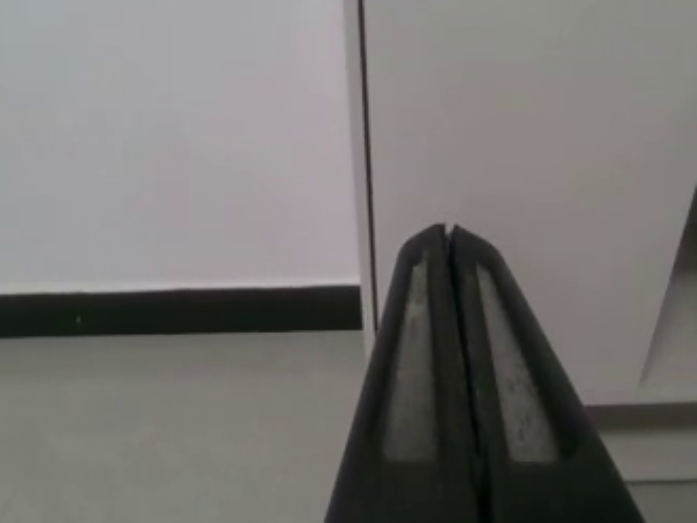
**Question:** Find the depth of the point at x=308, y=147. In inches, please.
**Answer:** 25.1 inches or so.

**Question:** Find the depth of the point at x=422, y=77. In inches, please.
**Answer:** 14.4 inches or so.

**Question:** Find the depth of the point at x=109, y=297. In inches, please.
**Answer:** 28.5 inches or so.

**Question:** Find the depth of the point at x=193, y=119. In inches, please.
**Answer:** 24.6 inches or so.

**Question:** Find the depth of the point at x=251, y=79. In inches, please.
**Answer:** 23.7 inches or so.

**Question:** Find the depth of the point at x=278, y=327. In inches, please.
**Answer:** 29.1 inches or so.

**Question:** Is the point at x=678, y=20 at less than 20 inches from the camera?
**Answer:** yes

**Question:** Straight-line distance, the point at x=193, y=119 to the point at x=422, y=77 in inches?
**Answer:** About 12.3 inches, straight-line.

